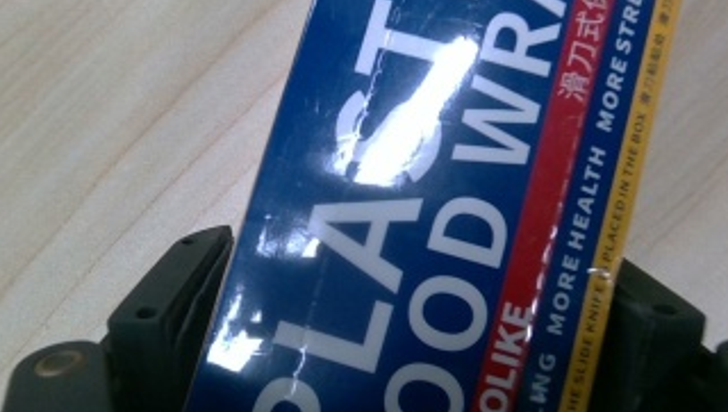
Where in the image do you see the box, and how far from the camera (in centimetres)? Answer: (x=422, y=237), 5.5 cm
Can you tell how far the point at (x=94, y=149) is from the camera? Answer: 11.3 cm
